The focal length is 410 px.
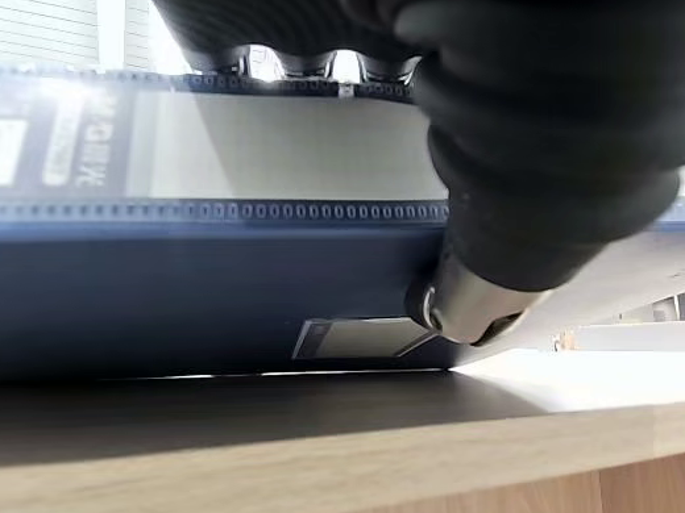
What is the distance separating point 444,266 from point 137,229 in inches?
2.71

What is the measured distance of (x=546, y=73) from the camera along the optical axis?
0.05 meters

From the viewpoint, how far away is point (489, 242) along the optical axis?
7.9cm

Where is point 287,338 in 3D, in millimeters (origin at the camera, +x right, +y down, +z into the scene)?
(-19, 29, 143)

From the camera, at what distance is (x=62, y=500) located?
0.204ft

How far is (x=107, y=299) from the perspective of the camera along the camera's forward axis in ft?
0.37

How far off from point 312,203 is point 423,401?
0.06 m

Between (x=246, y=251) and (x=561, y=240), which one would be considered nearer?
(x=561, y=240)

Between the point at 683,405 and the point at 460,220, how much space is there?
0.09m

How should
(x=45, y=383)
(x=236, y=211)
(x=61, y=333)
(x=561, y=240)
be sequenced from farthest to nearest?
(x=45, y=383) → (x=61, y=333) → (x=236, y=211) → (x=561, y=240)

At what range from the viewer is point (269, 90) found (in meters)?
0.10

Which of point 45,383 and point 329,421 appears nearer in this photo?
point 329,421

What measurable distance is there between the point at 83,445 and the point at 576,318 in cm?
15.7

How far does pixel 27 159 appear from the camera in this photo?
8.9cm

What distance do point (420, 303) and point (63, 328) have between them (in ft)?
0.35

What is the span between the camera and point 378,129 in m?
0.11

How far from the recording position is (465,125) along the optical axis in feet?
0.21

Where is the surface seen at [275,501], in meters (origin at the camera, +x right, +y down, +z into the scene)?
(-0.012, 0.043, 0.071)

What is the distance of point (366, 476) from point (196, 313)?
7.2 centimetres

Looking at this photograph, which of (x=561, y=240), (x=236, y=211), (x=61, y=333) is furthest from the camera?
(x=61, y=333)

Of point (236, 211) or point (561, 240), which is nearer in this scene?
point (561, 240)

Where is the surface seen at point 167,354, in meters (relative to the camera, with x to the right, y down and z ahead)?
(-0.062, 0.035, 0.146)

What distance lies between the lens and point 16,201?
0.283 ft
